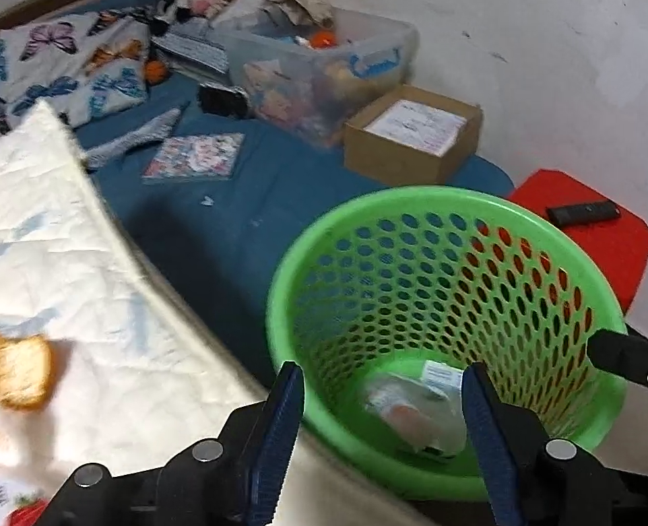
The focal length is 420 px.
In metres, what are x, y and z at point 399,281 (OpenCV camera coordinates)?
(0.078, 0.019, 0.426)

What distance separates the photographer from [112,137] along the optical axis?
1.035 metres

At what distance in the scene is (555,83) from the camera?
0.678 metres

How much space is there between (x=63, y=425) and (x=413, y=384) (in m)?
0.368

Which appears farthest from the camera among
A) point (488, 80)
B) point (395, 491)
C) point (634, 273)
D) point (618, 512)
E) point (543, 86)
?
point (488, 80)

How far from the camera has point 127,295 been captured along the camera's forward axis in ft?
0.821

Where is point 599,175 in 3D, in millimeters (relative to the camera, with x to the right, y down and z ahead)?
(562, -186, 705)

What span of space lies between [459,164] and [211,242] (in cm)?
52.4

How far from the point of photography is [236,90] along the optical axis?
3.228 feet

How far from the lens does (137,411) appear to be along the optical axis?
0.198 metres

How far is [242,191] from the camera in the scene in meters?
0.813

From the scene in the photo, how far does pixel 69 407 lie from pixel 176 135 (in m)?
0.926

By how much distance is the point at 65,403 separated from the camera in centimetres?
19.8

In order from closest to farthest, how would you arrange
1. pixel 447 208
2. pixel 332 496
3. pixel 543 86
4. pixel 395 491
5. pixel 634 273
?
pixel 332 496
pixel 395 491
pixel 447 208
pixel 634 273
pixel 543 86

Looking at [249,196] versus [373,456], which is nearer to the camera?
[373,456]

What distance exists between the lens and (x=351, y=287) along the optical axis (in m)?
0.399

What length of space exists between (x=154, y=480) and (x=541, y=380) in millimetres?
375

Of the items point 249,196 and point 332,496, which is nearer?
point 332,496

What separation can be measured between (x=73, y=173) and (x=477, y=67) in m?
0.808

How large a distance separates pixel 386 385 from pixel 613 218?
1.657ft

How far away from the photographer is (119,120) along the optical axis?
1.101 meters

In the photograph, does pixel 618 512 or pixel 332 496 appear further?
pixel 332 496

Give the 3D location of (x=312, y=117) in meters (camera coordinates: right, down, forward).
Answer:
(-0.031, -0.317, 0.870)
